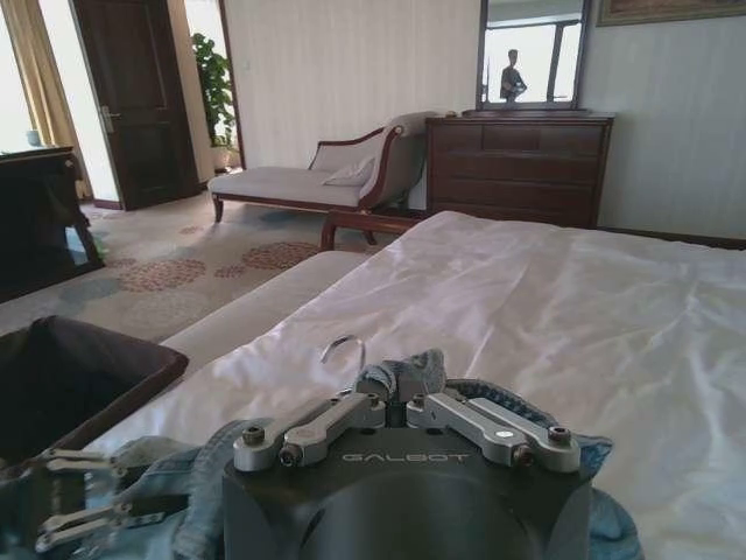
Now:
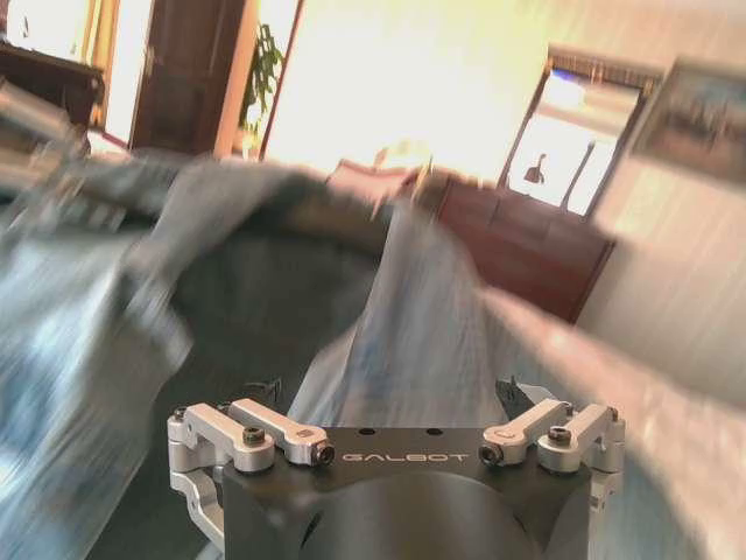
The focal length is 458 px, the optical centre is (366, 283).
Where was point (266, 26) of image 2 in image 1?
[198, 35]
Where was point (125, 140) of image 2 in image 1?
[116, 200]
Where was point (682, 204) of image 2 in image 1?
[668, 53]
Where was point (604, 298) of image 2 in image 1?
[619, 176]
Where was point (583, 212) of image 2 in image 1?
[570, 98]
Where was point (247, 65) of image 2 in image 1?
[197, 85]
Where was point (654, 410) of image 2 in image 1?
[694, 276]
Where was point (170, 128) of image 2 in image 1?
[152, 174]
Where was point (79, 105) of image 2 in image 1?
[64, 189]
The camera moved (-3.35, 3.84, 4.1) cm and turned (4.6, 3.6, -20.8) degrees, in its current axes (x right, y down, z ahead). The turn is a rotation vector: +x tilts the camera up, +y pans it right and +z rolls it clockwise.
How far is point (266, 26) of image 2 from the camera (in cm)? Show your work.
In image 1: (198, 35)
Lens distortion: small
Without the rotation = (198, 35) rotated by (-4.6, -3.6, 20.8) degrees = (265, 29)
Shift in y = 29 - 26 = 3 px, too small to triangulate
Depth ~ 497.7 cm
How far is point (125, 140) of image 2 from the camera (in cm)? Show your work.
In image 1: (116, 200)
Lens distortion: small
Without the rotation = (116, 200) rotated by (-4.6, -3.6, 20.8) degrees = (124, 145)
Shift in y = 145 - 140 = 5 px, too small to triangulate
Depth ~ 414.0 cm
